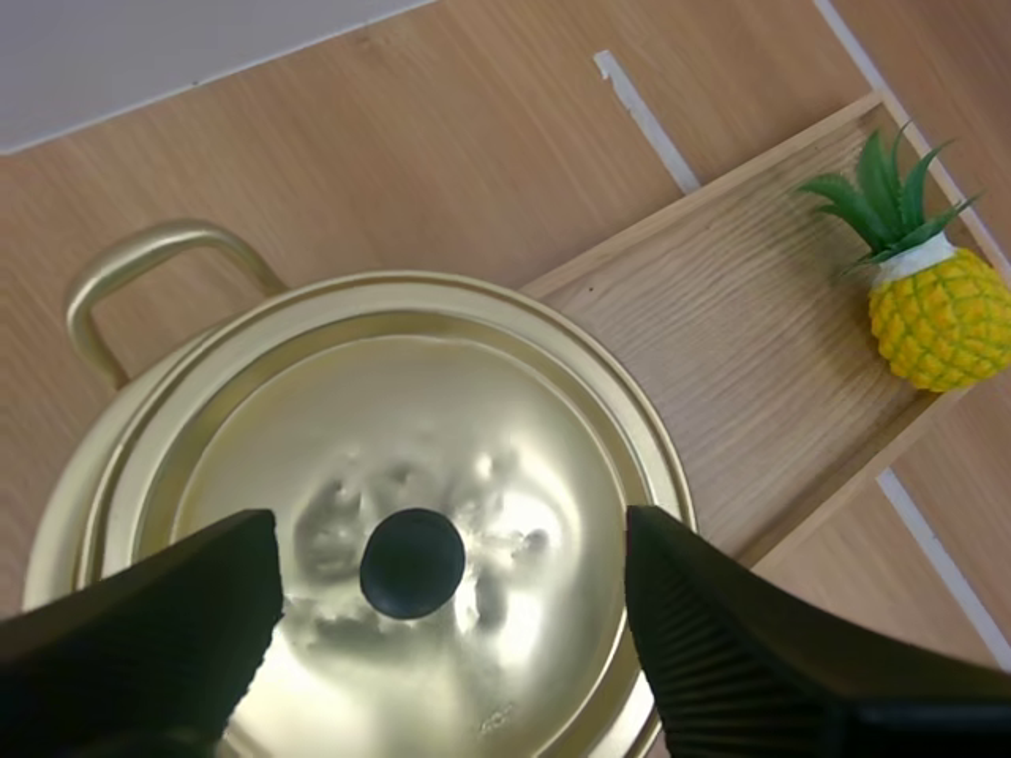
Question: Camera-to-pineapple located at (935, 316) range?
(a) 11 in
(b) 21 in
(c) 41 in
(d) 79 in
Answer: a

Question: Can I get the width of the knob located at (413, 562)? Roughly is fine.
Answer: 1 in.

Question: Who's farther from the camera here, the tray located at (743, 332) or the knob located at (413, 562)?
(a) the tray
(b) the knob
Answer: a

